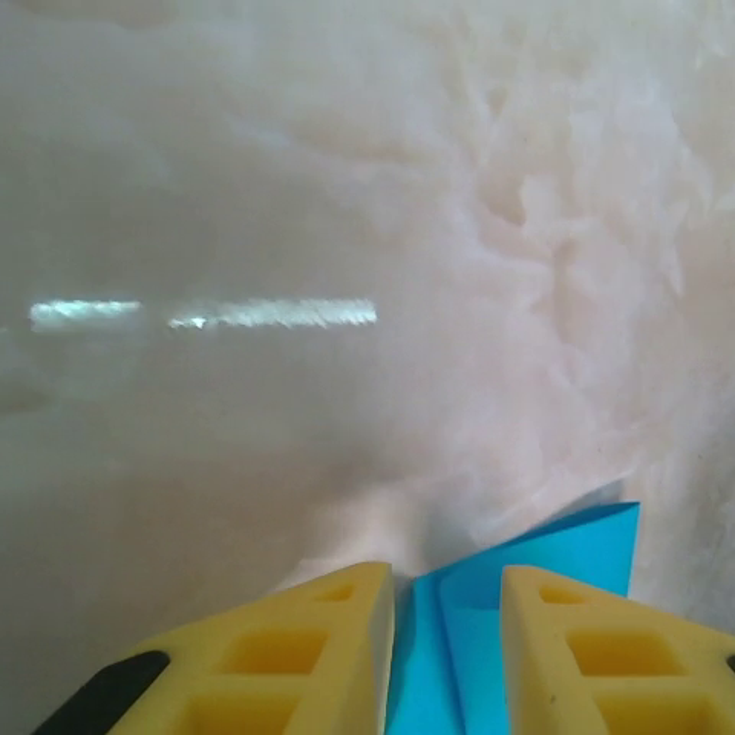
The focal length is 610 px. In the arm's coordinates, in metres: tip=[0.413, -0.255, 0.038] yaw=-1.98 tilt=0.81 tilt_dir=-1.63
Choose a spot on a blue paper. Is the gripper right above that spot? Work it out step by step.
Blue paper: at (447, 672)
Going straight down, the gripper lands at: (374, 549)
Error right in the picture ≈ 0.018 m
Error up in the picture ≈ -0.035 m
Picture right, in the arm's axes = (cos(yaw), sin(yaw)) = (cos(-1.98), sin(-1.98)) = (-0.398, -0.917)
Picture up, in the arm's axes = (-sin(yaw), cos(yaw)) = (0.917, -0.398)
Move = error right × picture right + error up × picture up = 0.018 × (-0.398, -0.917) + (-0.035) × (0.917, -0.398) = (-0.039, -0.003) m
New position = tip + move = (0.413, -0.255) + (-0.039, -0.003) = (0.374, -0.258) m
Length of the move = √((-0.039)² + (-0.003)²) = 0.039 m
Lined up (within 0.02 m)? 0.039 ≥ 0.02, so no
